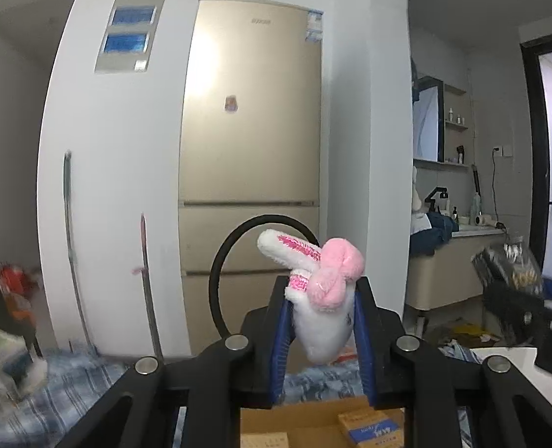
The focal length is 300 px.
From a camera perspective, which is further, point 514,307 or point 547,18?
point 547,18

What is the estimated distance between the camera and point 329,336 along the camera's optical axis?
10.6 cm

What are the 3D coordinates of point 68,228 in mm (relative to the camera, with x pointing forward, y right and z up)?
(1367, -1145, -42)

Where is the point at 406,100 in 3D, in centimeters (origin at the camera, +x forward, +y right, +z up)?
(125.7, 60.7, 59.2)

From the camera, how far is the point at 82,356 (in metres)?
0.343

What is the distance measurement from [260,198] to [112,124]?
97.1 cm

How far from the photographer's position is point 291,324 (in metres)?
0.110

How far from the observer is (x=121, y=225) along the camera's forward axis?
1.446 m

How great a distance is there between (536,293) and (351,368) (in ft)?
1.172

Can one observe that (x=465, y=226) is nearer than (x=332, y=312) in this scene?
No

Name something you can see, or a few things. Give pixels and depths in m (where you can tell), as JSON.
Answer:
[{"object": "white plush rabbit", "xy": [324, 330], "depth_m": 0.105}, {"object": "blue checked cloth", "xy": [27, 406]}, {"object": "open cardboard box", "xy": [317, 414], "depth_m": 0.306}, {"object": "gold fridge", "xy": [252, 150], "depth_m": 1.059}]

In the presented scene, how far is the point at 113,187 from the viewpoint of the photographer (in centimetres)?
141.7

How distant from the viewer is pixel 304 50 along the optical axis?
105.1 cm

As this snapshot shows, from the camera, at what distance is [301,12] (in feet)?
3.360

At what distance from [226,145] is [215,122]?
9.4cm

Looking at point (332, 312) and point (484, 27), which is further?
point (484, 27)

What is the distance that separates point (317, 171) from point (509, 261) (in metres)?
1.012

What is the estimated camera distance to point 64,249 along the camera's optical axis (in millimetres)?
1373
